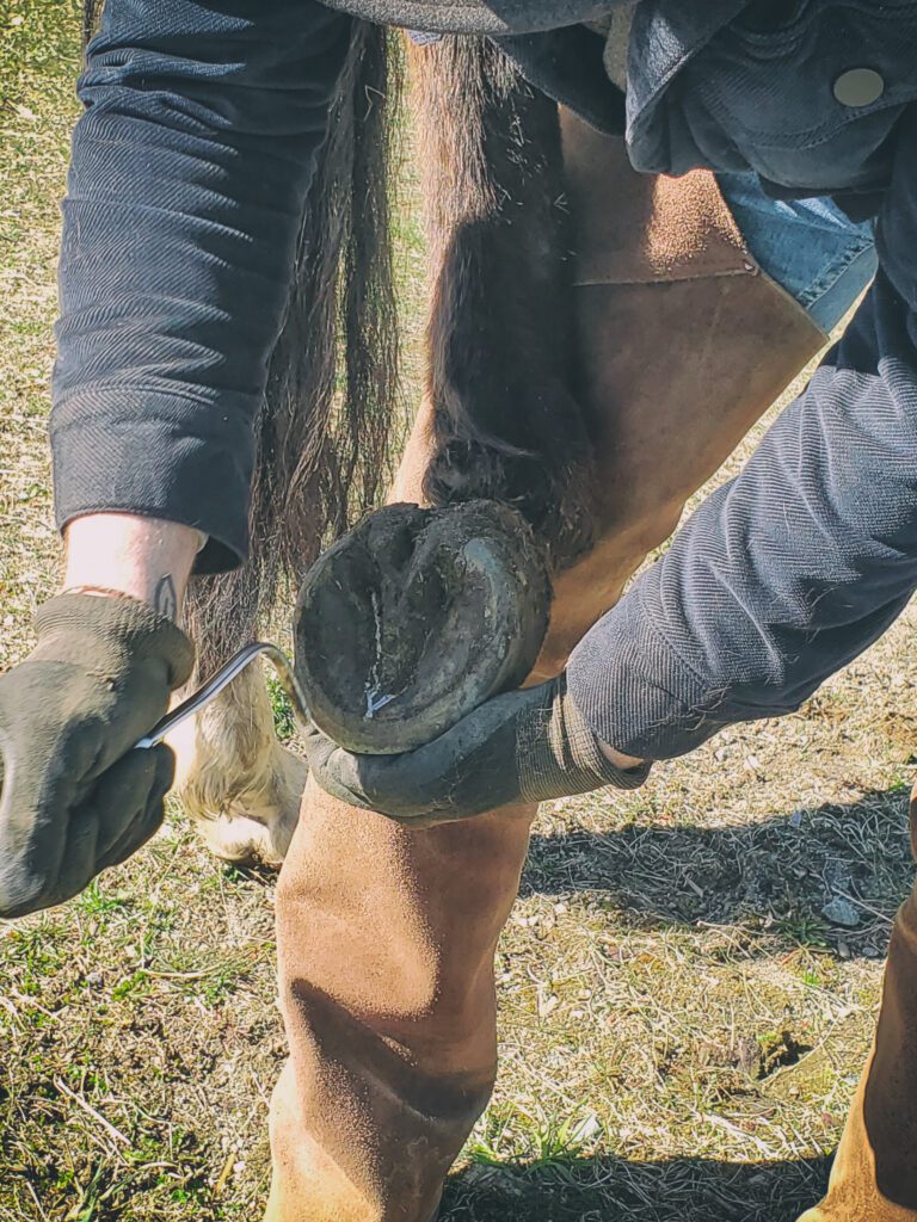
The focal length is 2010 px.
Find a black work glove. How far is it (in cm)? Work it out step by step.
Location: (477, 763)
Endpoints: (320, 784), (648, 765)
Apparent size = √((648 − 320)² + (784 − 765)²) = 329 px
Actual size ≈ 18.0 cm
Depth = focal length × actual size / apparent size = 2010 × 18.0 / 329 = 110.0 cm
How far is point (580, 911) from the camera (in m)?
1.574
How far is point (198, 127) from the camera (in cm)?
106.1
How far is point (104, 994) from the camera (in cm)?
145.5
